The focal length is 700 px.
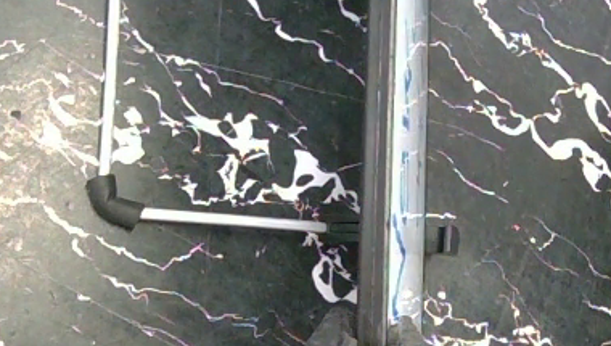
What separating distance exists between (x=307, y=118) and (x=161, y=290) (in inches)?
4.26

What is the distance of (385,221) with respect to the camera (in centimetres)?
12.4

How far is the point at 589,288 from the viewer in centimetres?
39.8

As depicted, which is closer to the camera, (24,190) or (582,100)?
(24,190)

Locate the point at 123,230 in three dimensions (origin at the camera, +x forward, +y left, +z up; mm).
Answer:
(295, 74, -25)

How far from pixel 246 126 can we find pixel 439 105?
112 millimetres

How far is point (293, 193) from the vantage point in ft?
1.09

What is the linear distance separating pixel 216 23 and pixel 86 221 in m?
0.11

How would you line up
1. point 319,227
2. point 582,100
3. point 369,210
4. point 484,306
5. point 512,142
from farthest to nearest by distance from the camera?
point 582,100 → point 512,142 → point 484,306 → point 319,227 → point 369,210

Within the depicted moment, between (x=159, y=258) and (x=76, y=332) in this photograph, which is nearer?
(x=76, y=332)

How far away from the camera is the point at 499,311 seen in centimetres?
36.6

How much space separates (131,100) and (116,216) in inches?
2.02

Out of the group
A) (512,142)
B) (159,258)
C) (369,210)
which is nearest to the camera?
(369,210)

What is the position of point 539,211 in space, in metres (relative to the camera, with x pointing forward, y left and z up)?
(0.394, -0.137, -0.022)

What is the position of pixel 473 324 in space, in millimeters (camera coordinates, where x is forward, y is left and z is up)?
(358, -90, -80)

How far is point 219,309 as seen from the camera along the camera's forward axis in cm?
30.4

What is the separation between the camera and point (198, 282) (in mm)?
303

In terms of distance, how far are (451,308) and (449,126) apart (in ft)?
0.33

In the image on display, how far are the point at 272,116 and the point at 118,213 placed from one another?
0.284ft

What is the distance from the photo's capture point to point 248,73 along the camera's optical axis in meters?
0.34

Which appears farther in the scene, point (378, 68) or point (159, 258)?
point (159, 258)

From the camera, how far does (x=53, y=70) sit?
0.30 meters

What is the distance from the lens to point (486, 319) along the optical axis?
362 millimetres
